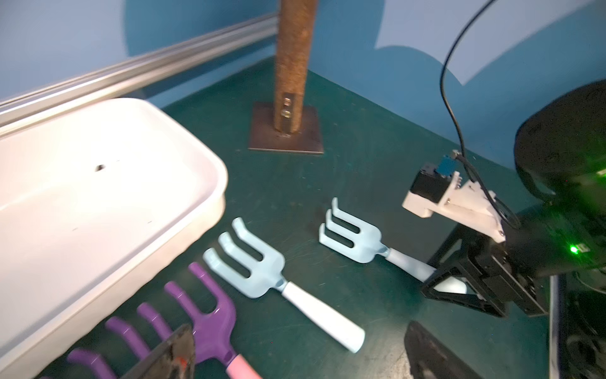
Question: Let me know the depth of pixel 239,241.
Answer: about 0.285 m

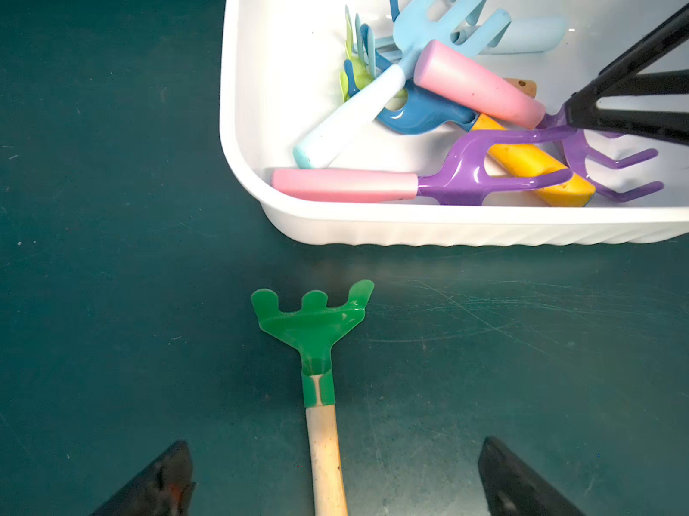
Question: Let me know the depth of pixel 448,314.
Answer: about 0.202 m

